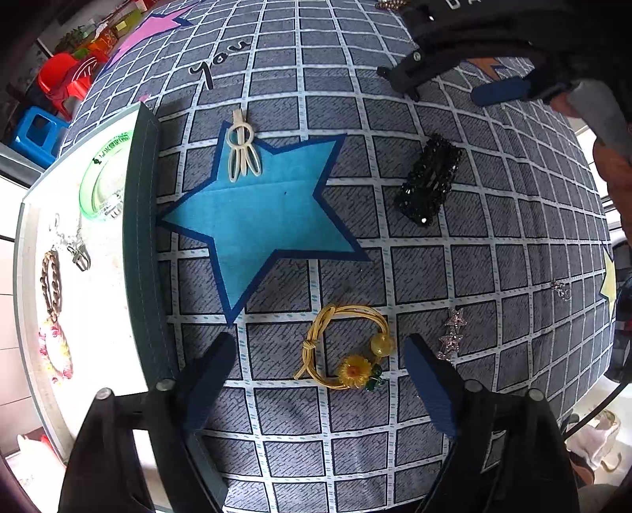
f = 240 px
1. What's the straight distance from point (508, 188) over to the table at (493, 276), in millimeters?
~80 mm
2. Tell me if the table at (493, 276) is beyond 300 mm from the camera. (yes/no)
No
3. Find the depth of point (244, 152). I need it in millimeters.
~137 mm
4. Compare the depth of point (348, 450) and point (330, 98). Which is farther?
Point (330, 98)
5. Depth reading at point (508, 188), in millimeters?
~148 mm
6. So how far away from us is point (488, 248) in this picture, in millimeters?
~142 mm
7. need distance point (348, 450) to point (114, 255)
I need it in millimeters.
~203 mm
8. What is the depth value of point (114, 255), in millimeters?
~125 mm
